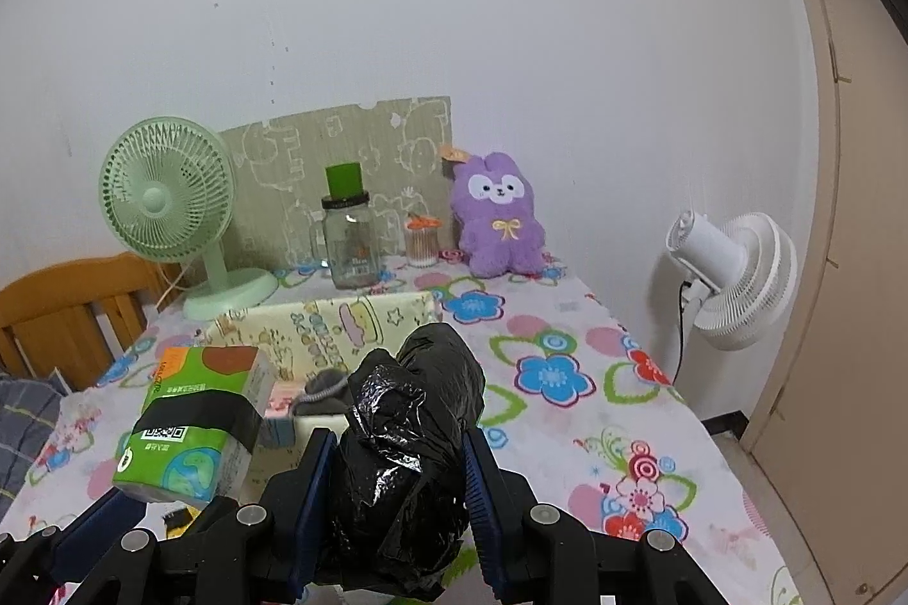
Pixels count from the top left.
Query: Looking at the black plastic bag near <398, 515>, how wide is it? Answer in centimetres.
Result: 3 cm.
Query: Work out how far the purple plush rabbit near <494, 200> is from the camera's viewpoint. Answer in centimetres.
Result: 56 cm.
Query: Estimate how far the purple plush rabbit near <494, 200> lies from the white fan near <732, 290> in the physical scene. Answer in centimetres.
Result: 48 cm.
